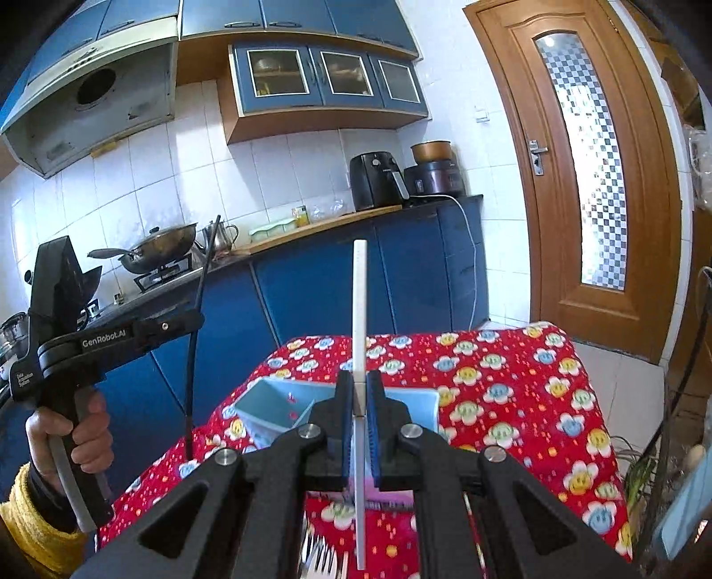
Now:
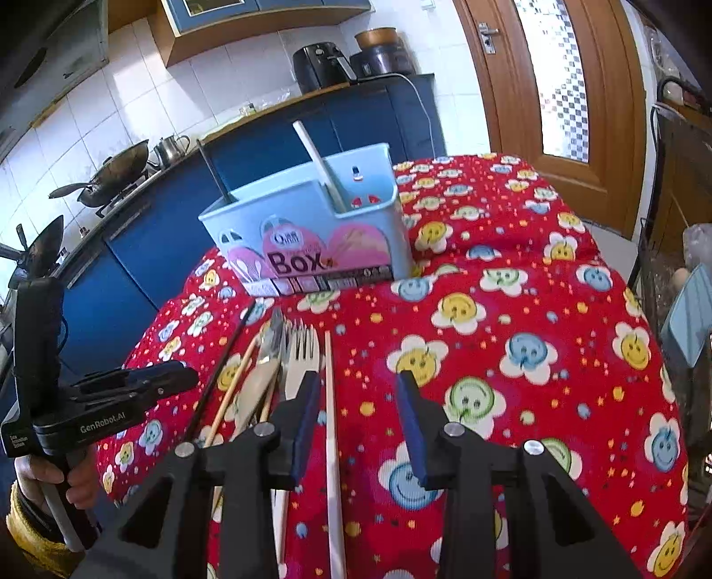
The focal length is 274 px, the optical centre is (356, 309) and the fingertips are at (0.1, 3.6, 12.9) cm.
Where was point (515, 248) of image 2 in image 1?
[538, 478]
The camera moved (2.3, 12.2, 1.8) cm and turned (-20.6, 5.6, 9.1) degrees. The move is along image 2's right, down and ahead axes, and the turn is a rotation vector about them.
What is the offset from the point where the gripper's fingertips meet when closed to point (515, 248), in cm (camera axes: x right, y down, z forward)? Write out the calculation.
Match in image 1: (538, 478)
Lens distortion: too large to triangulate
Estimated depth ≈ 23.4 cm
Right of the camera ≈ 15.8 cm
Down from the camera ≈ -6.1 cm
Offset = (right, down, depth) - fingertips = (15.8, -6.1, 23.4) - (0.1, 3.6, 12.9) = (15.7, -9.7, 10.5) cm
Between the fingers? no
